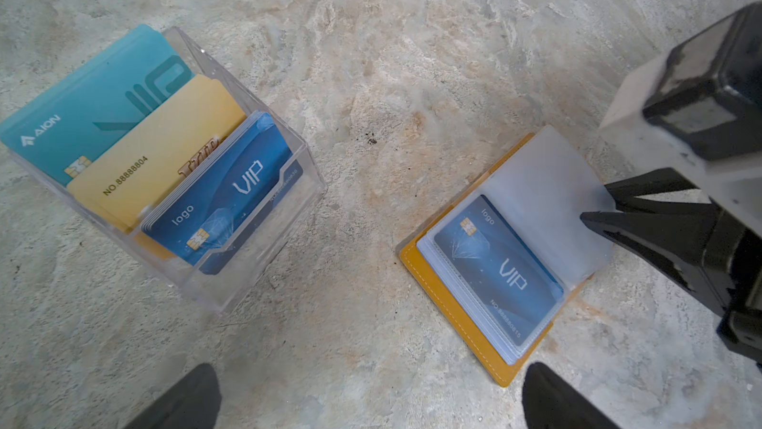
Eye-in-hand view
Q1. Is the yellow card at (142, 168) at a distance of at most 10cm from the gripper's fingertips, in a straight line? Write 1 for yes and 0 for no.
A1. 0

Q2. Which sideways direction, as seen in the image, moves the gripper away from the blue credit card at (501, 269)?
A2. left

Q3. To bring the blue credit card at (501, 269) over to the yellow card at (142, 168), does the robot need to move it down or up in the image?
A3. up

